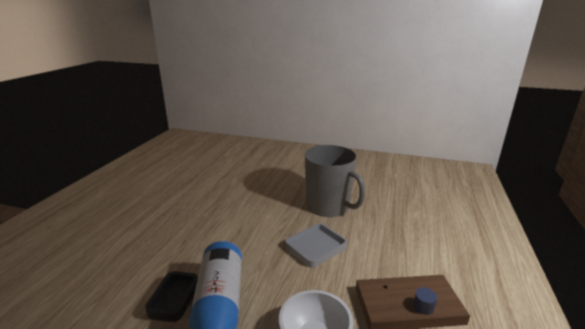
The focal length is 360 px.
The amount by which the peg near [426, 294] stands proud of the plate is 20 millimetres.
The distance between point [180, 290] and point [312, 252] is 200 millimetres.
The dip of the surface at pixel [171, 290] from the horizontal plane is 1°.
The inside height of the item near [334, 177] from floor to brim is 100 millimetres.
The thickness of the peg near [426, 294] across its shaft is 25 millimetres.
